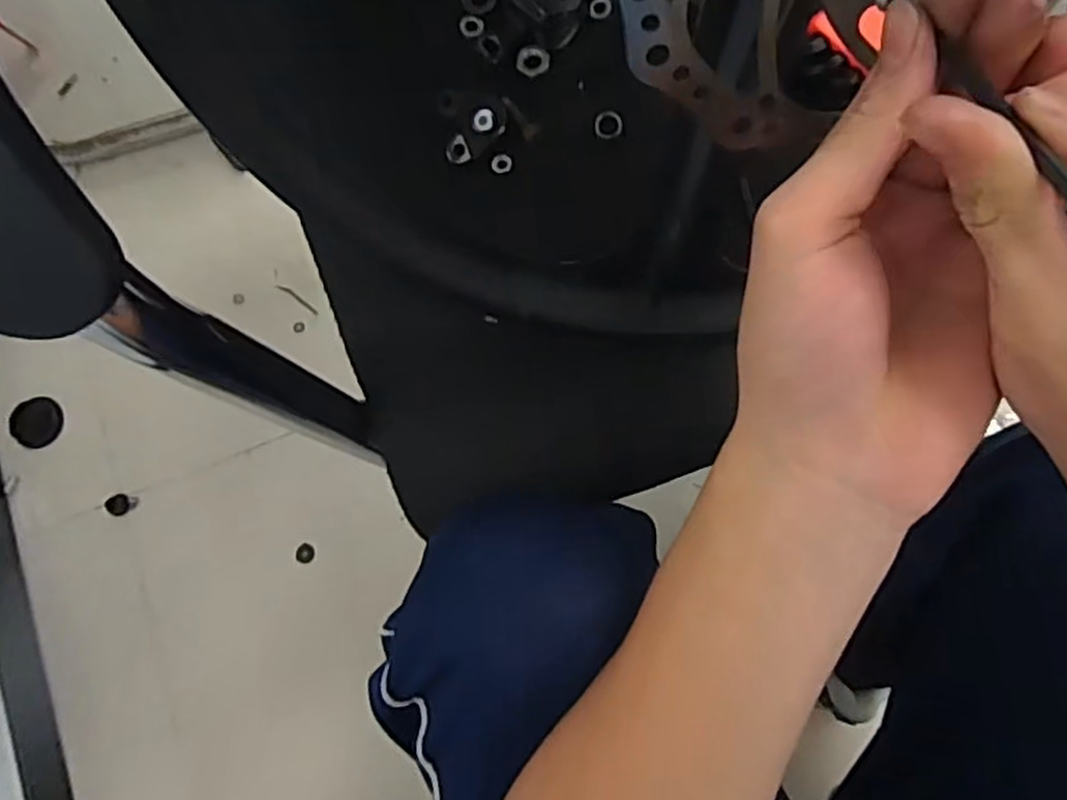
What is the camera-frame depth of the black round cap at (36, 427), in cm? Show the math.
Opposite edges: (6, 421), (65, 421)
Actual size across the view: about 6.4 cm
Size in the image = 65 - 6 = 59 px
Focal length: about 740 px
Distance from the camera = focal length * actual size / size in the image = 740 * 6.4 / 59 = 80.3 cm
